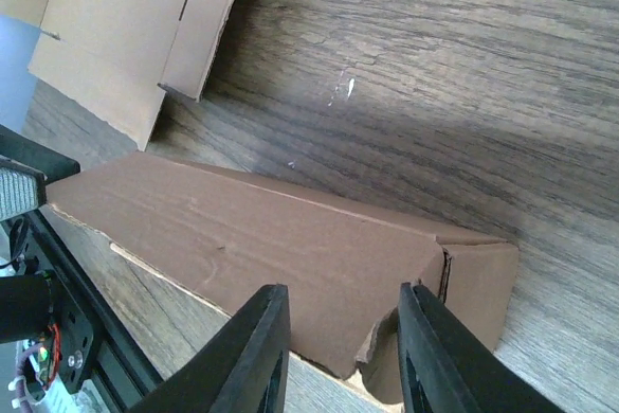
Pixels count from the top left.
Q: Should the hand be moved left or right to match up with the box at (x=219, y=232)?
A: left
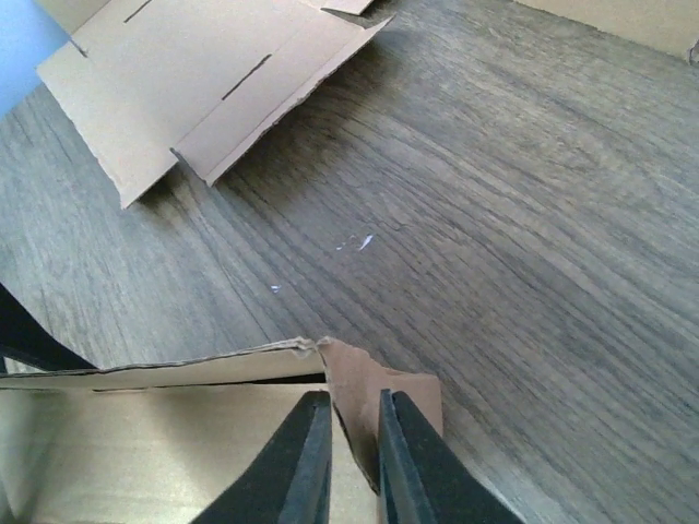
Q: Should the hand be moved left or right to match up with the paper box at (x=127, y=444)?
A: left
